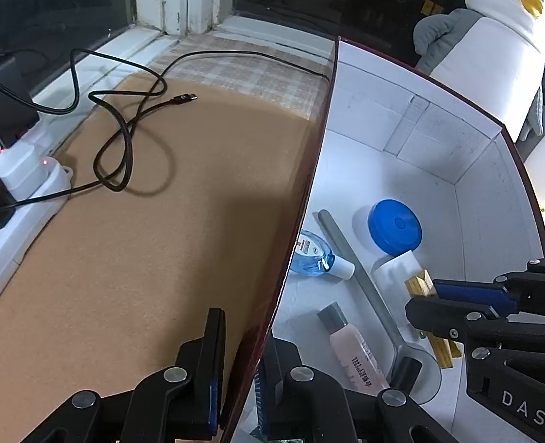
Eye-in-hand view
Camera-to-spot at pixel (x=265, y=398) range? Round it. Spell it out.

Seven centimetres.

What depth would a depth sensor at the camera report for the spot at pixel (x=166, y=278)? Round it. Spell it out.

Nineteen centimetres.

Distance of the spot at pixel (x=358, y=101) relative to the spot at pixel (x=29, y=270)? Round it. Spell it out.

Thirty-two centimetres.

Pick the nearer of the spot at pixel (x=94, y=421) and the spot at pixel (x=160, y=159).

The spot at pixel (x=94, y=421).

